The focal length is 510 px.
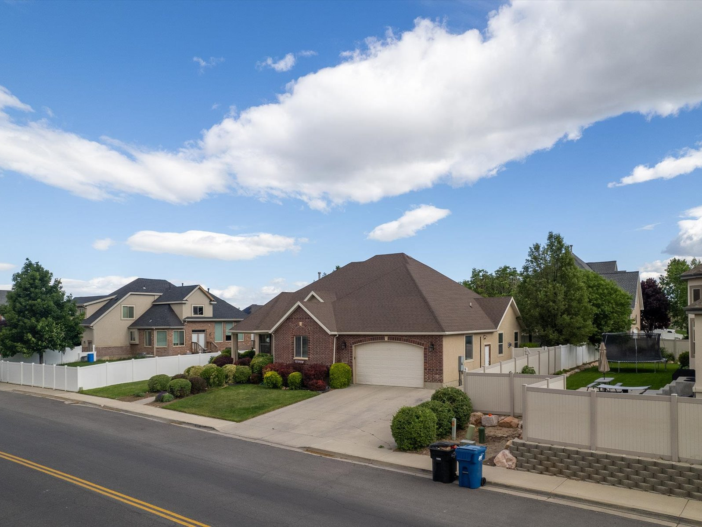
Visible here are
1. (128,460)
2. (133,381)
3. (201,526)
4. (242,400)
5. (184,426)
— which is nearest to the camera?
(201,526)

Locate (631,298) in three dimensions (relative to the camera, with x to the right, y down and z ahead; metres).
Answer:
(25.84, 3.25, 45.89)

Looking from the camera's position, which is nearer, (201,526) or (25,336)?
(201,526)

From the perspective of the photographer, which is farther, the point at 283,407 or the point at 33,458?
the point at 283,407

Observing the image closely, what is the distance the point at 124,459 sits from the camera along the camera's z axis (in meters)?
15.2

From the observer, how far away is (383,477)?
13.2 meters

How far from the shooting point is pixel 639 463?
11.6 meters

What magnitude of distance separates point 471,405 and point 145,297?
4368 cm

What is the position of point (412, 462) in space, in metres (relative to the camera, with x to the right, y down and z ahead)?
(1.73, 5.62, 14.27)

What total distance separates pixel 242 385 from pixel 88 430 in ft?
32.6

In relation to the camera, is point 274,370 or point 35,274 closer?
point 274,370

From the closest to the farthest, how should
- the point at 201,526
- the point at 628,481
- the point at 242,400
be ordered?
1. the point at 201,526
2. the point at 628,481
3. the point at 242,400

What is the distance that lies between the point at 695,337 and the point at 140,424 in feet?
69.4

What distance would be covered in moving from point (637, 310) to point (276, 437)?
55.6 metres

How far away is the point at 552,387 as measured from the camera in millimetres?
17603

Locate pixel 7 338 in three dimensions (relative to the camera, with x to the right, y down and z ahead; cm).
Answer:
(-2450, 537, 3704)

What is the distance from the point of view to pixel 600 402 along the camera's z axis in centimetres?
1259

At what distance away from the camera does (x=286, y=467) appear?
565 inches

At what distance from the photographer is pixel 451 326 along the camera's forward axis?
27.4 m

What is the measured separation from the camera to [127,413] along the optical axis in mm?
24152

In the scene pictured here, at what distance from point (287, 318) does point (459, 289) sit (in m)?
13.0

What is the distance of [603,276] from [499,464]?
134ft

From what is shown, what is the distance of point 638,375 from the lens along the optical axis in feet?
107
